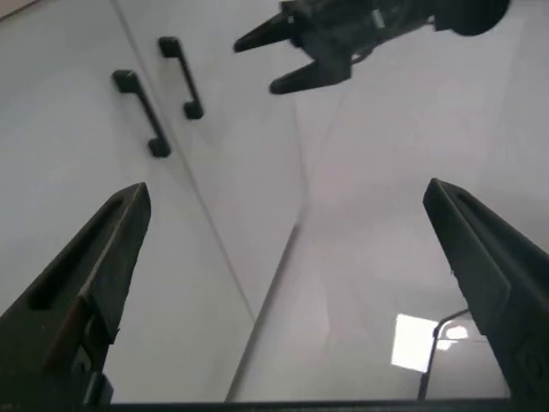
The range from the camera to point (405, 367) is 78 cm.
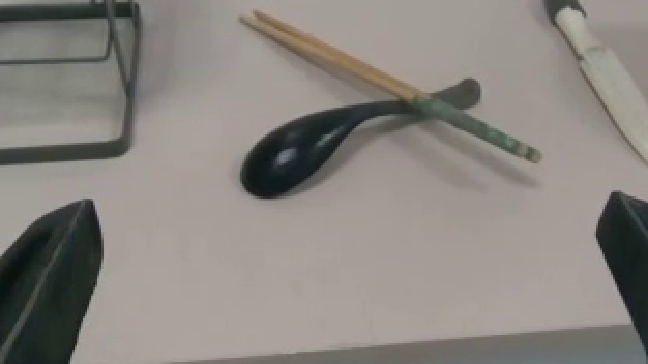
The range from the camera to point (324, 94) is 44 cm.
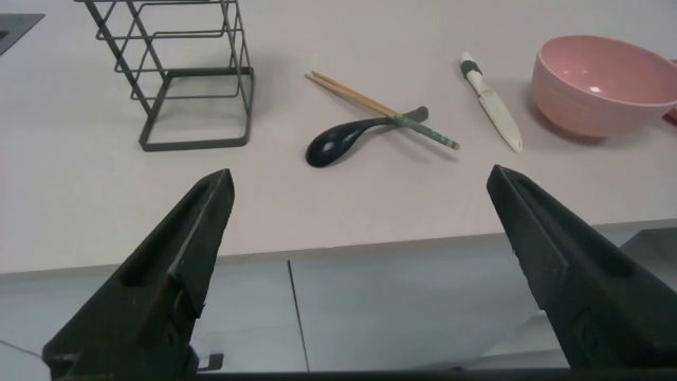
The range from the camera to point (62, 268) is 29 cm.
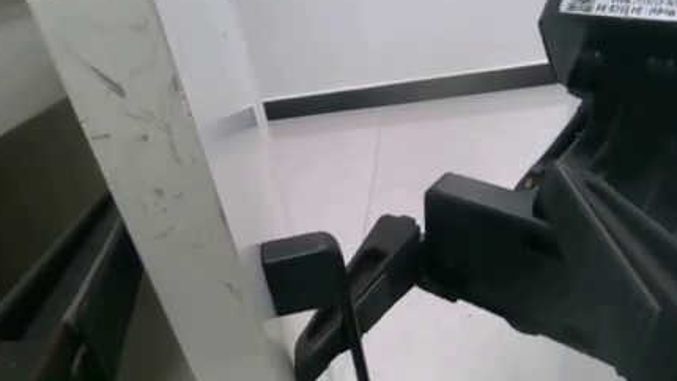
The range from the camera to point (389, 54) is 153 cm.
